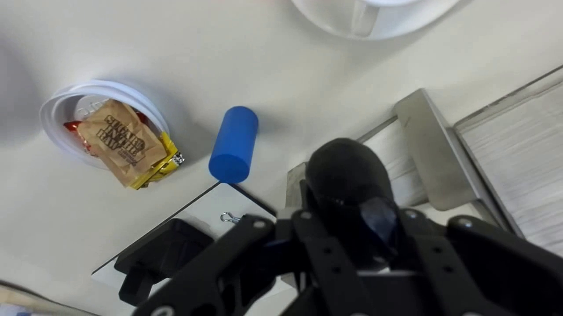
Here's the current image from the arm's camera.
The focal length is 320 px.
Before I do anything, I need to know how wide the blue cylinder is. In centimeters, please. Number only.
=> 2.7
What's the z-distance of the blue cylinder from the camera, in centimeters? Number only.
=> 21.9
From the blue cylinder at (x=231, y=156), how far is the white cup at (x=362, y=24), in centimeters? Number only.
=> 11.4
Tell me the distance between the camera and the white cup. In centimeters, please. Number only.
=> 17.2
